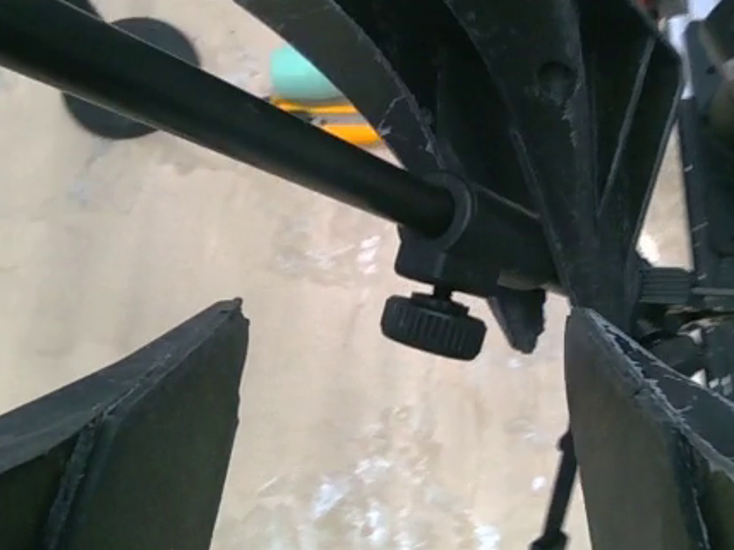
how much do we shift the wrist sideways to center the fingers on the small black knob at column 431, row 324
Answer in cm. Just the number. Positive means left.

-0.5

